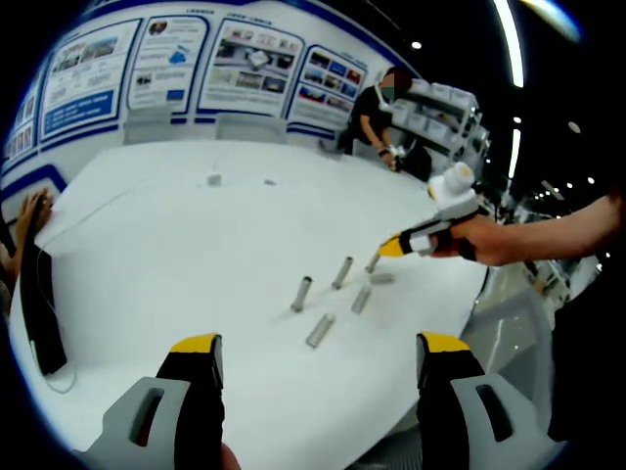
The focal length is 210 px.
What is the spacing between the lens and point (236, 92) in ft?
5.167

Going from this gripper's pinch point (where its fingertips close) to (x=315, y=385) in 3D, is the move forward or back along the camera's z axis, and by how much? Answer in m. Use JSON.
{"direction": "forward", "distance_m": 0.071}

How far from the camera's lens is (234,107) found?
1678 mm

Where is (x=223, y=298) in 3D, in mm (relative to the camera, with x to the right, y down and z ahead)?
(-121, 75, 244)

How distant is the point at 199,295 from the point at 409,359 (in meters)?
0.300

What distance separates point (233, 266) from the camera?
29.1 centimetres

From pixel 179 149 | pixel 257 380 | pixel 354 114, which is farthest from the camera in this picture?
pixel 354 114

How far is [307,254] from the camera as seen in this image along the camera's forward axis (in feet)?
1.213

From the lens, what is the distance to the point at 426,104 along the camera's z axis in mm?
2137

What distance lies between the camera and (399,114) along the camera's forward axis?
2.294 m

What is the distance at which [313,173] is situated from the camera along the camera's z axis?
0.778 m

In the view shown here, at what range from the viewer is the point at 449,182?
0.235 metres

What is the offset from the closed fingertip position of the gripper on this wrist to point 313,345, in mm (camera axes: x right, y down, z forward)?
(-7, 67, 110)

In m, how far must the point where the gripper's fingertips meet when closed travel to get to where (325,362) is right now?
0.129

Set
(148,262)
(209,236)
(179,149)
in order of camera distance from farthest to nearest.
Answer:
(179,149), (209,236), (148,262)

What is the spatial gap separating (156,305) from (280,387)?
178 millimetres

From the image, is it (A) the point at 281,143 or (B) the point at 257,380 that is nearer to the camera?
(B) the point at 257,380

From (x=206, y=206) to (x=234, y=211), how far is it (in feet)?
0.211

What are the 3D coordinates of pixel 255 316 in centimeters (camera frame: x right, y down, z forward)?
(-7.6, 9.5, 23.9)

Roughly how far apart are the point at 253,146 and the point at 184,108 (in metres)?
1.318

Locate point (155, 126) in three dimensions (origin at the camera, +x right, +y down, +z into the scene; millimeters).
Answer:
(-1372, -961, 1163)

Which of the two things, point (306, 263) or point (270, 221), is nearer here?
point (306, 263)

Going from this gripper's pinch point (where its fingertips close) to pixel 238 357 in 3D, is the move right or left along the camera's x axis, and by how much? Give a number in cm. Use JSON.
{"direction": "left", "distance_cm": 8.8}

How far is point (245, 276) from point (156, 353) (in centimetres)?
16.8

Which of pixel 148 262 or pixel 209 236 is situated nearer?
pixel 148 262

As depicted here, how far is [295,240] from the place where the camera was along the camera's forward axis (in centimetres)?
39.2

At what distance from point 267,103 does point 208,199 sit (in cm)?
199.3
